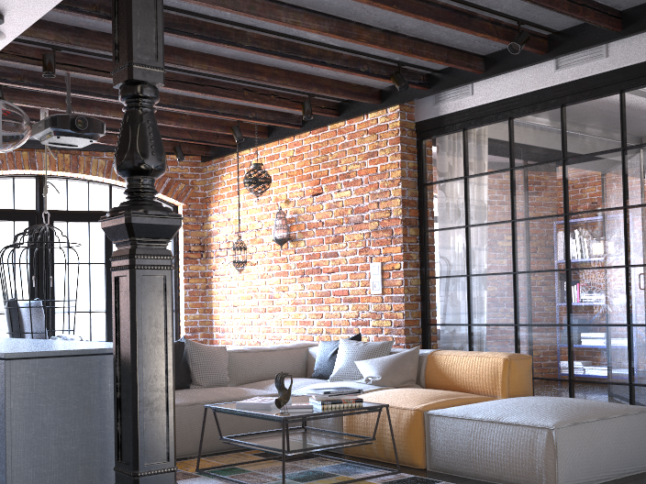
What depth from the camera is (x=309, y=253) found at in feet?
24.3

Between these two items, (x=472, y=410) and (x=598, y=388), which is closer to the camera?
(x=472, y=410)

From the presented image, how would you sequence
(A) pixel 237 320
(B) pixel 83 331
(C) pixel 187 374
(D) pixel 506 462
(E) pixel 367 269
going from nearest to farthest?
(D) pixel 506 462 → (C) pixel 187 374 → (E) pixel 367 269 → (A) pixel 237 320 → (B) pixel 83 331

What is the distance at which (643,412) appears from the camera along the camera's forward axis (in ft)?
15.3

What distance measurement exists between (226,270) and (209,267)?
320 millimetres

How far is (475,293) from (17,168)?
4734 mm

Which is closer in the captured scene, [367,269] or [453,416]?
[453,416]

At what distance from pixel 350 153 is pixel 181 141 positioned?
215 cm

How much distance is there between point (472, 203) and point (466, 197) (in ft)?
0.23

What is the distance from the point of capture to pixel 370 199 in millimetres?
6808

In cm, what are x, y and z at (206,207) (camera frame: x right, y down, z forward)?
(-125, -37, 875)

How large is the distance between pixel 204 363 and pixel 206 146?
3.34m

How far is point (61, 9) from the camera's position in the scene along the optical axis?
441 centimetres

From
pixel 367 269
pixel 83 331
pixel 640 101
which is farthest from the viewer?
pixel 83 331

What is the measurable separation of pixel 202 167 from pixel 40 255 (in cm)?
194

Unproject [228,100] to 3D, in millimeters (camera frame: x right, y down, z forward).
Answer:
(-792, -1188, 6880)

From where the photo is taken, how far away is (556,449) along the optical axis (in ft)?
13.4

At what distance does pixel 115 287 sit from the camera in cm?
255

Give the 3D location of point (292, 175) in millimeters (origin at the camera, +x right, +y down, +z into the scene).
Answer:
(-289, -617, 7622)

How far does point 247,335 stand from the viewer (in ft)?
26.5

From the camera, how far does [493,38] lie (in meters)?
5.16

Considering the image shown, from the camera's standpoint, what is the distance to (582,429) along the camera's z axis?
4.25 metres

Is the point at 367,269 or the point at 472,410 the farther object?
the point at 367,269
